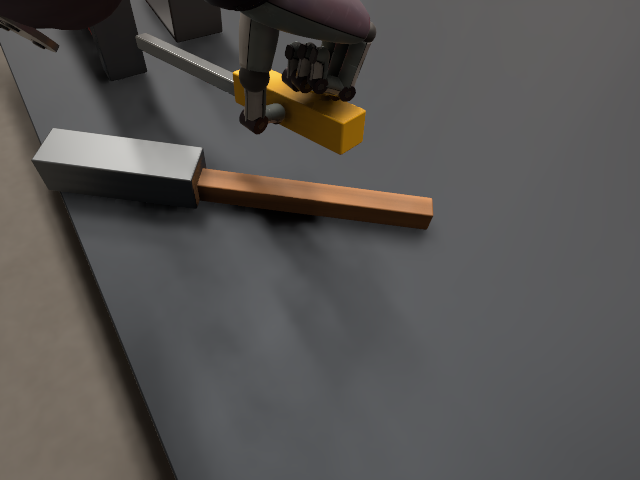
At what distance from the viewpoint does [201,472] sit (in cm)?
34.5

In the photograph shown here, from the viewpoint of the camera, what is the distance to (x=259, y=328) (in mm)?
417

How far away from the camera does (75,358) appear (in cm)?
123.1

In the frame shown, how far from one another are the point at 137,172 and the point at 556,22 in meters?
0.754

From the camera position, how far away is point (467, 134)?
60.1cm

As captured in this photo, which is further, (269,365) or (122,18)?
(122,18)

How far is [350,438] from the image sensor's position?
369 millimetres

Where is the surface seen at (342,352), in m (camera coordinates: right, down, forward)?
(0.020, 0.101, 0.411)

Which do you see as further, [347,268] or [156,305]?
[347,268]

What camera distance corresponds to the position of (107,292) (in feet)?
1.393

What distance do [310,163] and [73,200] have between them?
26.2cm

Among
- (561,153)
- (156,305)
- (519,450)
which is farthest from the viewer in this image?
(561,153)

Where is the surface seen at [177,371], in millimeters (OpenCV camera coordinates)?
(-121, 112, 388)

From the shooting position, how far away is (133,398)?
1.184 m

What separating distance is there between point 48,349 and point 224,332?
3.519 feet

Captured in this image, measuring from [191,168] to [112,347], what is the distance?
0.980m

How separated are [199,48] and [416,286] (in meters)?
0.468

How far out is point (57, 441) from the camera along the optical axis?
3.644 feet

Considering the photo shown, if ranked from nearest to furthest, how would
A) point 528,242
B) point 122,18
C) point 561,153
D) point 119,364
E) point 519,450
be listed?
point 519,450 < point 528,242 < point 122,18 < point 561,153 < point 119,364

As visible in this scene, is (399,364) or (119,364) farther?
(119,364)

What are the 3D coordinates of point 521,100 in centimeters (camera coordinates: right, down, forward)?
(28.9, -20.0, 65.5)

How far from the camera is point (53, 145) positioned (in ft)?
1.525

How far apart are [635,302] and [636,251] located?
2.80 inches
